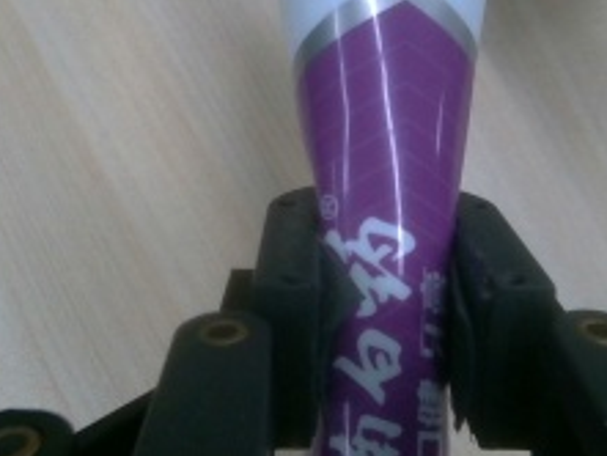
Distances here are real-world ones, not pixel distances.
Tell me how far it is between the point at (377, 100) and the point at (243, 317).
The distance of the point at (377, 100) from the point at (243, 317) is about 33 mm.
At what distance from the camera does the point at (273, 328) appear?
From where the picture was taken, the point at (273, 328) is about 73 mm away.
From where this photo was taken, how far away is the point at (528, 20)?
In this image, the depth of the point at (528, 20) is roughly 171 mm.
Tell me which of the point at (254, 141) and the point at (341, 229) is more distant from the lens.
Of the two, the point at (254, 141) and the point at (341, 229), the farther is the point at (254, 141).
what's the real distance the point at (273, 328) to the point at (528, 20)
The direct distance between the point at (273, 328) and the point at (528, 20) works out to 141 mm.
